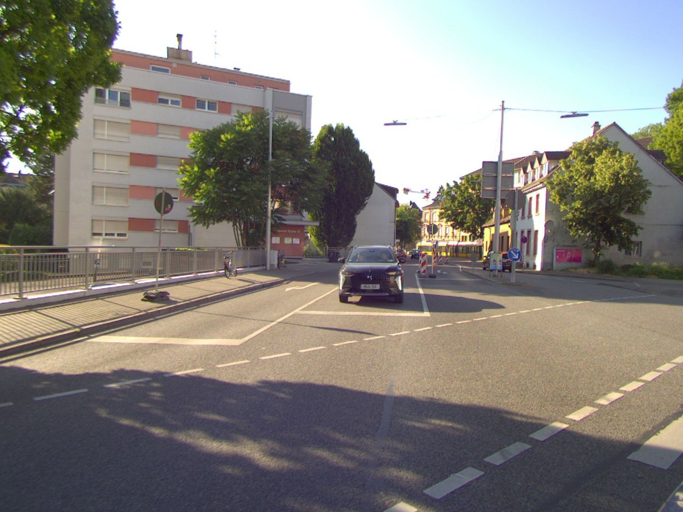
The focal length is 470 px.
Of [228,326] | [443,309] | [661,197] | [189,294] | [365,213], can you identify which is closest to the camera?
[228,326]

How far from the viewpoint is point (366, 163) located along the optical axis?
56953mm

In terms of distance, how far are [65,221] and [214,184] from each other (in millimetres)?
22433

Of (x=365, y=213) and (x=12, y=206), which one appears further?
(x=365, y=213)

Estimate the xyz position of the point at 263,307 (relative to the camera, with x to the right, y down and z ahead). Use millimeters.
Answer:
(-2048, 1283, 12107)

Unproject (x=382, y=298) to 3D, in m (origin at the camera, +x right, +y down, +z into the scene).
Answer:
(1.22, 1.23, 14.21)

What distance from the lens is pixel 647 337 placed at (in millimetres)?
8376

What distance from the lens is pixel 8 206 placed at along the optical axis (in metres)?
49.2

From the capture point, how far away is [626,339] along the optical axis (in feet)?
26.8

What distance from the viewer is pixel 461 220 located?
8054 cm

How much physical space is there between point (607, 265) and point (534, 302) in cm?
2505

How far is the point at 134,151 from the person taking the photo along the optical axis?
4015 centimetres

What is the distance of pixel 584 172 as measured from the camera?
34.8m

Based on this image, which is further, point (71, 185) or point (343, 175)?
point (343, 175)

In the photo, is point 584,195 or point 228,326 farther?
point 584,195

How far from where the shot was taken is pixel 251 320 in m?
9.97

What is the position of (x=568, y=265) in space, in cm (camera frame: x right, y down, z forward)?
(1805, 74, 3841)

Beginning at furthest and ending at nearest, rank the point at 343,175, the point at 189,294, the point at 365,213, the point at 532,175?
the point at 365,213, the point at 343,175, the point at 532,175, the point at 189,294

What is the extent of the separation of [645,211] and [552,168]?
757 cm

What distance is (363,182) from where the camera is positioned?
56703 mm

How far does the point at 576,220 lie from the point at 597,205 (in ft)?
12.6

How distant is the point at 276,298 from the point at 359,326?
18.8 ft

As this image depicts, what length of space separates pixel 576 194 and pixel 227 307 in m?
32.7
